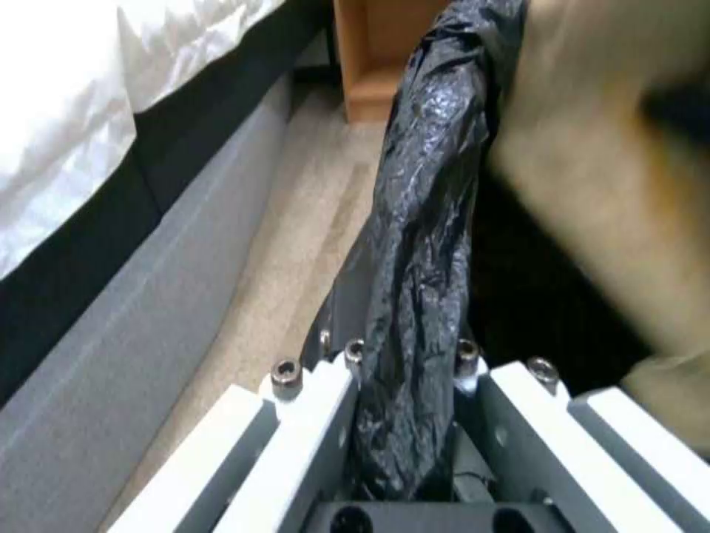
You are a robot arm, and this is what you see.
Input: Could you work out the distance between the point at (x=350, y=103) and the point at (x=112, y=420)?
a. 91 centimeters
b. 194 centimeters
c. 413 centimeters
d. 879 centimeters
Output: a
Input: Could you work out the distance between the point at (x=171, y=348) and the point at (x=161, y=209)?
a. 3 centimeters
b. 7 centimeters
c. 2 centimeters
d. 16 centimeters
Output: d
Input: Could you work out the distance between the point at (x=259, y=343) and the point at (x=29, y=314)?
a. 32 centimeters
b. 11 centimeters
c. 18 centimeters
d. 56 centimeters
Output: a
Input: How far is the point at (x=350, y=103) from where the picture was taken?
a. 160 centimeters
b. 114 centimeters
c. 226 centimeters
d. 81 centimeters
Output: b
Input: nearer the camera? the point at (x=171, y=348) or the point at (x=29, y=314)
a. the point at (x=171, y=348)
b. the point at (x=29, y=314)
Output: b
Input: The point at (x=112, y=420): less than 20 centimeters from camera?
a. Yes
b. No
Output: b
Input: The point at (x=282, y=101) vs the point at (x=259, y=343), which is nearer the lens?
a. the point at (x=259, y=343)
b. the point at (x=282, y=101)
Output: a
